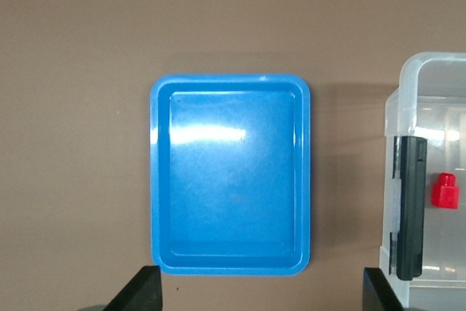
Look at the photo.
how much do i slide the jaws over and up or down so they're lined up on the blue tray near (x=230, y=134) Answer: 81mm left / 65mm up.
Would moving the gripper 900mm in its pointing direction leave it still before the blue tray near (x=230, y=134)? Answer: No.
